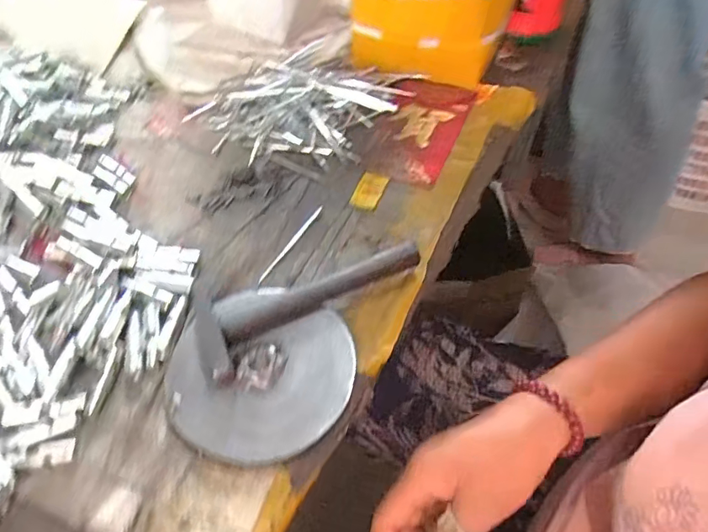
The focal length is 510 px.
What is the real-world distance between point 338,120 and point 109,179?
23.3cm

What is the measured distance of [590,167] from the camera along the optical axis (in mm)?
868

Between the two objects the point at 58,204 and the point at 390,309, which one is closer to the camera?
the point at 390,309

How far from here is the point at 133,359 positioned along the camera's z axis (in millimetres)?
357

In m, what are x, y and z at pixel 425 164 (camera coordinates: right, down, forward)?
(0.068, -0.097, 0.488)

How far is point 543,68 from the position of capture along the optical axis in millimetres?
630

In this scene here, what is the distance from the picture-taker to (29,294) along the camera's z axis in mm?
392

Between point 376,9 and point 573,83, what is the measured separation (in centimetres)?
34.4

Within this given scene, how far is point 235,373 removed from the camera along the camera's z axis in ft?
1.128

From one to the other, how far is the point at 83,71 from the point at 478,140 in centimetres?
44.7

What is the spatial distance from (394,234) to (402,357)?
12.6 cm

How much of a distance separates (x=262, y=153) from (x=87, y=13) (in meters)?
0.405

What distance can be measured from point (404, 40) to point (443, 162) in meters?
0.174

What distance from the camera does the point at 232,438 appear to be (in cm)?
31.7

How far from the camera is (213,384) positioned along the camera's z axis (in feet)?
1.110

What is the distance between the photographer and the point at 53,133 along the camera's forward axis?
507 millimetres

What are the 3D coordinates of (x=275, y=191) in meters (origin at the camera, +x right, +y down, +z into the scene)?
(-0.074, -0.070, 0.477)

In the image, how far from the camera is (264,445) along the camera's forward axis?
0.315 metres

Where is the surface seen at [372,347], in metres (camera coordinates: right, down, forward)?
(0.014, 0.059, 0.371)

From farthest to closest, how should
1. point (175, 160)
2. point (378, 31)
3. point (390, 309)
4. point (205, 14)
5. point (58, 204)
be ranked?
point (205, 14) → point (378, 31) → point (175, 160) → point (58, 204) → point (390, 309)

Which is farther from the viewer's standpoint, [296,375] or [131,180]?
[131,180]

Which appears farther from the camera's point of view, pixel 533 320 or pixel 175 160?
pixel 533 320

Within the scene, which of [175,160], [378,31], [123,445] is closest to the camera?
[123,445]
